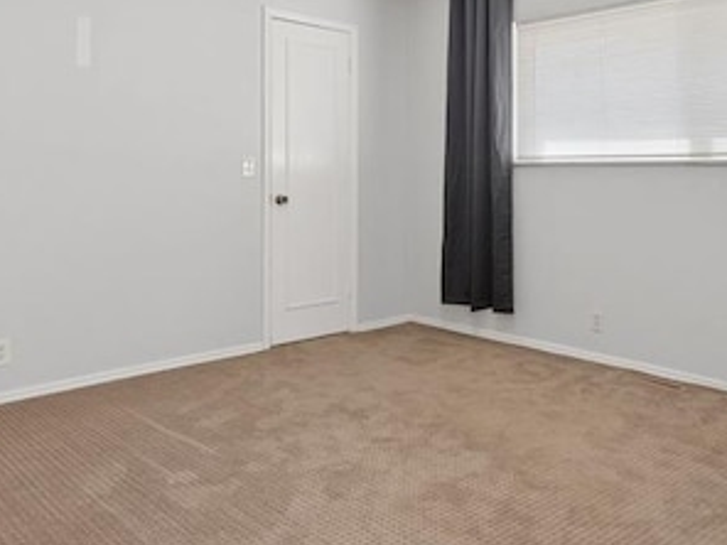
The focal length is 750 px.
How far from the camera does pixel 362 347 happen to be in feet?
16.2

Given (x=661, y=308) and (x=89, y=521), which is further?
(x=661, y=308)

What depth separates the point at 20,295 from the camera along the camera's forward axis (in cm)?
396

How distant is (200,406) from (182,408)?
3.1 inches

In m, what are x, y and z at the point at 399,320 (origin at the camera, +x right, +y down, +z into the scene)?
(0.29, 0.34, 5.71)

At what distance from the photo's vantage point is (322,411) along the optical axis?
12.0 ft

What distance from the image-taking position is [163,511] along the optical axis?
2.67 meters

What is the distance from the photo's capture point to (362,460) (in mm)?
3056

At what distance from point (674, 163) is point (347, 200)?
228 cm

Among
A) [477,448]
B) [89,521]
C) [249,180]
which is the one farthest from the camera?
[249,180]

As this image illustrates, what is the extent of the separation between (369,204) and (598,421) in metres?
2.56

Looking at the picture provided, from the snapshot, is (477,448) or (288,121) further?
(288,121)

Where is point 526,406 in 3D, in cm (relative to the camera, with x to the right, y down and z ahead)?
(81, 64, 367)

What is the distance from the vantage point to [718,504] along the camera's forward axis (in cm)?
255

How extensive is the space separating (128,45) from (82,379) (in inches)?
71.3

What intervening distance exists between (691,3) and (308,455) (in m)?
3.04

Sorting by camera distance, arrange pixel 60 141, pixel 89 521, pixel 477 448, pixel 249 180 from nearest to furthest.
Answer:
pixel 89 521, pixel 477 448, pixel 60 141, pixel 249 180

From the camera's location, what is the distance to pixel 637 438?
10.5 ft

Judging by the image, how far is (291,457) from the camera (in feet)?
10.2

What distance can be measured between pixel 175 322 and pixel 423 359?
147 cm

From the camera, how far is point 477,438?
3.26 metres

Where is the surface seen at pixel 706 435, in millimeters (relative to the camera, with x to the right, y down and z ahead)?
(1490, 700, 3198)

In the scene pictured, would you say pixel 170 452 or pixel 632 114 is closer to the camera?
pixel 170 452
